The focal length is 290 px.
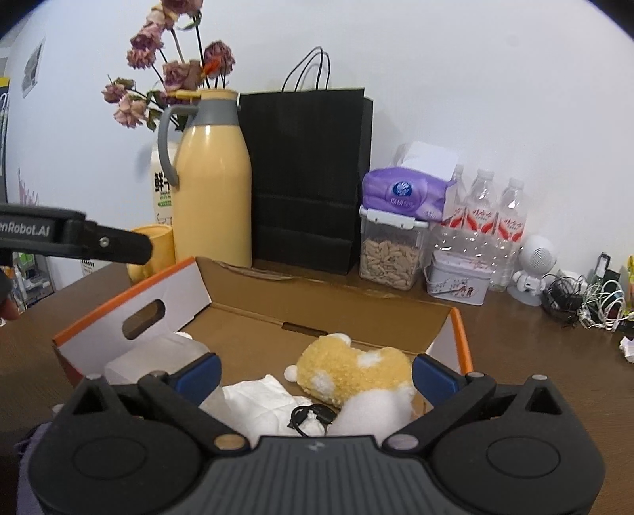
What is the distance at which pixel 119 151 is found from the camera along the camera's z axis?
2.404 ft

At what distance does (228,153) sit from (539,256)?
570mm

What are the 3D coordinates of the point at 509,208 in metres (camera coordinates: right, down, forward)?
(0.355, -0.145, 0.452)

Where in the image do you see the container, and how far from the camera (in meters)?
(154, 356), 0.220 meters

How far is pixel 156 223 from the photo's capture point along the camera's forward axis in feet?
1.77

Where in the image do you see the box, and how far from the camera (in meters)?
(317, 294), 0.334 meters

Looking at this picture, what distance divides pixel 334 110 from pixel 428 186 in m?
0.20

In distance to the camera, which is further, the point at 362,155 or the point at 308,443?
the point at 362,155

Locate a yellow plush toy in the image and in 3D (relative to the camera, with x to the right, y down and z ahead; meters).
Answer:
(353,368), at (0.028, 0.065, 0.227)

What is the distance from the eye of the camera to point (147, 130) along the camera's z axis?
0.67m

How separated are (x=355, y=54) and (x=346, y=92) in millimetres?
168

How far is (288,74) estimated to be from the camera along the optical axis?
510 millimetres

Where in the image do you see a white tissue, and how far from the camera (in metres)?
(262, 400), 0.235 metres

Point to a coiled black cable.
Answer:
(310,415)

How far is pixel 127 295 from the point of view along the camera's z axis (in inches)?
10.30

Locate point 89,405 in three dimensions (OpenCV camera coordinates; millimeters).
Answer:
(-69, 36, 63)

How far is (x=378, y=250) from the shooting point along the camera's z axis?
0.47 m

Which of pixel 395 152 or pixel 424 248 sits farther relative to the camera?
pixel 395 152

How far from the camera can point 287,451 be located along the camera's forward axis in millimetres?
53

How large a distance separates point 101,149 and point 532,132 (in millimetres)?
1256

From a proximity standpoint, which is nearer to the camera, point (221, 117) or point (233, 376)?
point (233, 376)

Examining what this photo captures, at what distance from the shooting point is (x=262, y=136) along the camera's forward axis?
1.609ft
